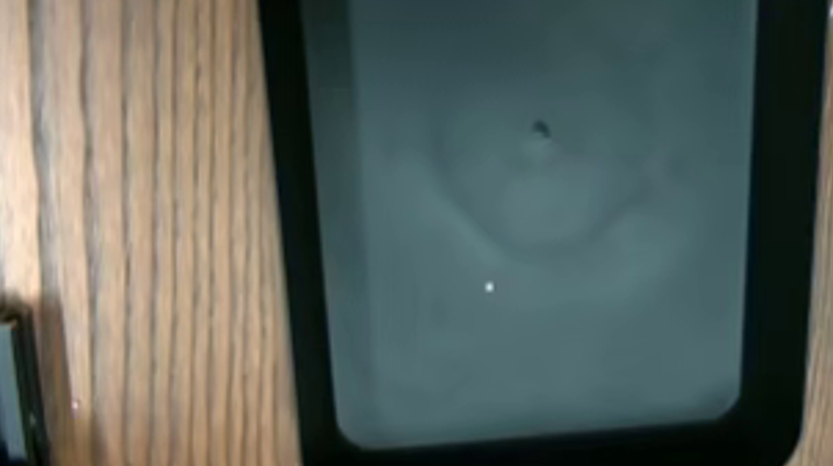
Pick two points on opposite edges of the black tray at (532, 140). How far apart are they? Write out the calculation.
Actual span ~ 20.6 cm
Endpoints: (274, 140), (817, 140)
Apparent span = 817 - 274 = 543 px
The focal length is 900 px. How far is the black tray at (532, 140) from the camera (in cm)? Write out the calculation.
Distance from the camera = focal length * actual span / apparent span = 900 * 20.6 / 543 = 34.1 cm
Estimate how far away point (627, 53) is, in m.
0.332
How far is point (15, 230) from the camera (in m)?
0.315
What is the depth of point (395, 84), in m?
0.322
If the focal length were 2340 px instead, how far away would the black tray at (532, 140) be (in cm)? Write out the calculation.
Distance from the camera = focal length * actual span / apparent span = 2340 * 20.6 / 543 = 88.8 cm
